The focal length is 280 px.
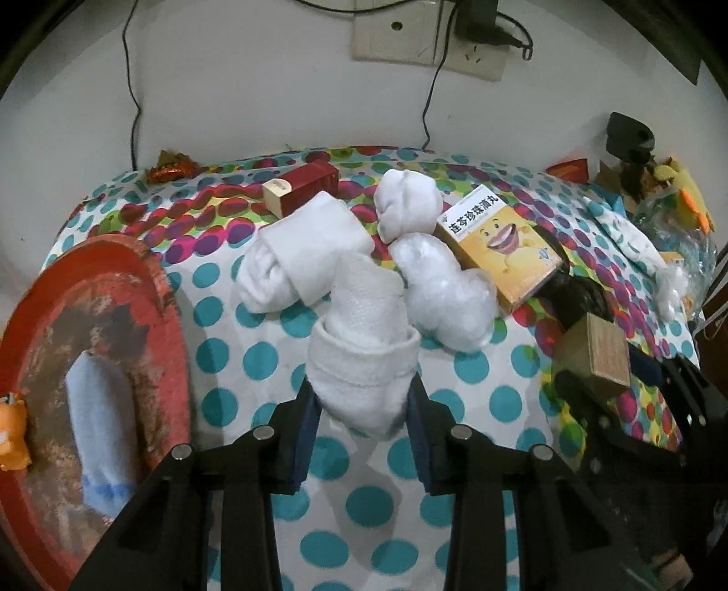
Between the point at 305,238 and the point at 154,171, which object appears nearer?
the point at 305,238

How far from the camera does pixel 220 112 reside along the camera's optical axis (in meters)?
0.232

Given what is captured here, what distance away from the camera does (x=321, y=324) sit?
10.1 cm

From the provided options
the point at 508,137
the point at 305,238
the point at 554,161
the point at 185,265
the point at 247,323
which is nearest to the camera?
the point at 305,238

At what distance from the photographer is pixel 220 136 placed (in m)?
0.260

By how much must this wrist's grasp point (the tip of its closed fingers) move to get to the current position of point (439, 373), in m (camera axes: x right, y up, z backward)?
(0.047, -0.005, -0.032)

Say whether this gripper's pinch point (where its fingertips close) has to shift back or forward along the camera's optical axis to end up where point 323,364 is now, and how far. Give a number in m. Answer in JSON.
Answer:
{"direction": "back", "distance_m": 0.034}

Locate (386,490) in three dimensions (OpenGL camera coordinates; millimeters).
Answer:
(12, -96, -126)

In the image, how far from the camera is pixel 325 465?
132 millimetres

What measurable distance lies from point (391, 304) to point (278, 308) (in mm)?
87

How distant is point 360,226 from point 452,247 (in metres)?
0.079

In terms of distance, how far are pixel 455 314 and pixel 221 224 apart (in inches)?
7.96

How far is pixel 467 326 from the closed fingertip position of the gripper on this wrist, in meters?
0.064

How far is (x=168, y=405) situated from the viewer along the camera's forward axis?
0.137 m

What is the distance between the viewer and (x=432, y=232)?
0.196 metres

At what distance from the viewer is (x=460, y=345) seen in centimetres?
15.6

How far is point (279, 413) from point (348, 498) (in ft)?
0.248

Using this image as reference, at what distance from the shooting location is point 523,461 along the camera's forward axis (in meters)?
0.062

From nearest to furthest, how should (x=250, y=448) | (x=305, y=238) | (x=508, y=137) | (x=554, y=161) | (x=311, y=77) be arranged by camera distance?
(x=250, y=448) → (x=305, y=238) → (x=311, y=77) → (x=508, y=137) → (x=554, y=161)

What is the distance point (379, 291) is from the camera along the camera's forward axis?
94 mm

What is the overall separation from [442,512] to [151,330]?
224 mm

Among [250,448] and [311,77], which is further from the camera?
[311,77]

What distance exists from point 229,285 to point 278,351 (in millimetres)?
67

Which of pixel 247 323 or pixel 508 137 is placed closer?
pixel 247 323

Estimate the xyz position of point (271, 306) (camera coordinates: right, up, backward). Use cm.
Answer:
(-5.3, 0.1, -15.7)

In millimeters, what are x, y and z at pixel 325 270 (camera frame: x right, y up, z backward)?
(-21, 21, -152)

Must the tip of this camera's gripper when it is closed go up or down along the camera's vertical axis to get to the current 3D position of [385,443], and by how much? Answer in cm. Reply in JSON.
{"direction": "down", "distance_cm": 3.8}
